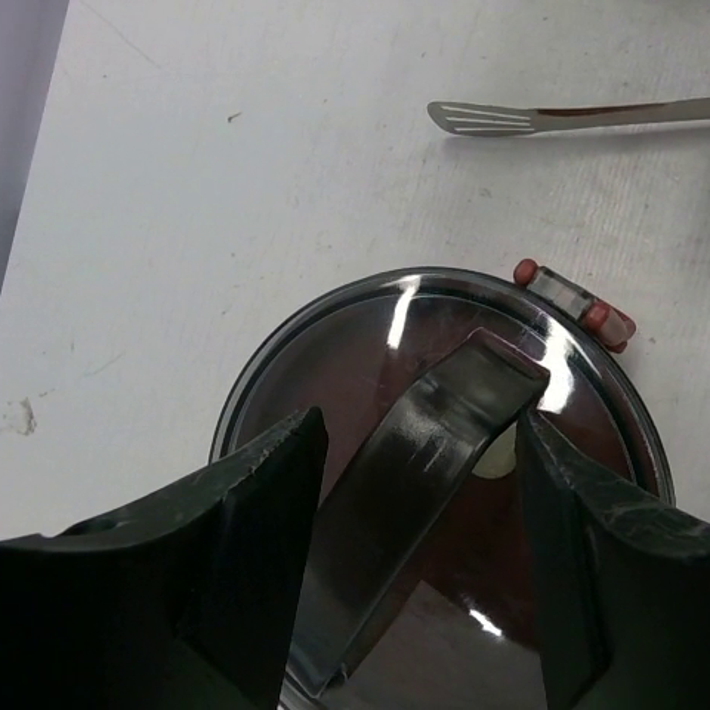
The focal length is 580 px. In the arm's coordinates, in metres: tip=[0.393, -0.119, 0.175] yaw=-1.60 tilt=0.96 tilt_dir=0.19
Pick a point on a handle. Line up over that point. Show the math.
Handle: pixel (410, 466)
Where the gripper would land: (419, 425)
Error right in the image ≈ 0.003 m
Error up in the image ≈ -0.008 m
Image right, in the arm's axes = (cos(yaw), sin(yaw)) = (cos(-1.60), sin(-1.60)) = (-0.029, -1.000)
Image up, in the arm's axes = (-sin(yaw), cos(yaw)) = (1.000, -0.029)
Move = error right × image right + error up × image up = 0.003 × (-0.029, -1.000) + (-0.008) × (1.000, -0.029) = (-0.008, -0.003) m
New position = tip + move = (0.393, -0.119) + (-0.008, -0.003) = (0.385, -0.122) m
Distance to move = √((-0.008)² + (-0.003)²) = 0.009 m
Lined up to begin with (within 0.02 m)? 0.009 < 0.02, so yes
